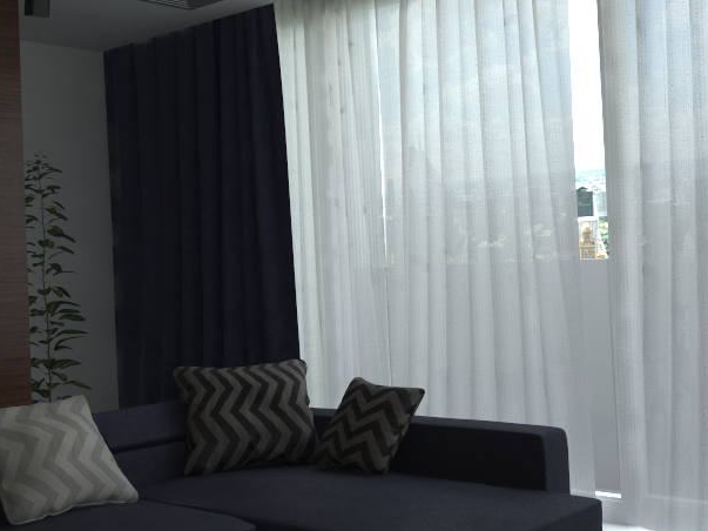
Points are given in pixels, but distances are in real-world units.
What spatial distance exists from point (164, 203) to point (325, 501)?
2942 millimetres

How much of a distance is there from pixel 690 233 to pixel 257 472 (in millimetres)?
1977

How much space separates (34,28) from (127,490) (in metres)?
3.11

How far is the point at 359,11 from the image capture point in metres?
5.21

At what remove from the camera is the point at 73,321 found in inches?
251

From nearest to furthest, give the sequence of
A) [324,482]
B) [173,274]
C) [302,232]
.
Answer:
[324,482] → [302,232] → [173,274]

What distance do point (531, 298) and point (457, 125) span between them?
2.95 feet

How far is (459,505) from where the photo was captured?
3.51 metres

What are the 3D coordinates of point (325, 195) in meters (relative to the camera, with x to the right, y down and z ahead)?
(-0.14, -0.36, 5.42)

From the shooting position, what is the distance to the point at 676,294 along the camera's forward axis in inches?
158

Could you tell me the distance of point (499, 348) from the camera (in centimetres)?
465

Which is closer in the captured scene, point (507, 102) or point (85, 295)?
point (507, 102)

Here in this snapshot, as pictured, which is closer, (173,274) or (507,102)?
(507,102)

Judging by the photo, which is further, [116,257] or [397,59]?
[116,257]

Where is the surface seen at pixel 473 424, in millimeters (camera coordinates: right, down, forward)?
(467, 619, 4035)

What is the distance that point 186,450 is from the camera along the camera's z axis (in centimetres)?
442

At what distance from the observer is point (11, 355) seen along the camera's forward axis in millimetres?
4953

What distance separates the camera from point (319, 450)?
4.28 metres

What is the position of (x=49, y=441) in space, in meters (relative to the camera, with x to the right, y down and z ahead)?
(-1.07, 0.62, 3.76)

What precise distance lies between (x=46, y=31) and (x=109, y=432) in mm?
2757

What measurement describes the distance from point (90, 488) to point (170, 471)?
610mm

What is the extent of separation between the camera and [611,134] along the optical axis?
13.8 feet

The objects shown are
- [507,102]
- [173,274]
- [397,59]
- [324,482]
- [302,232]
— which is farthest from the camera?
[173,274]
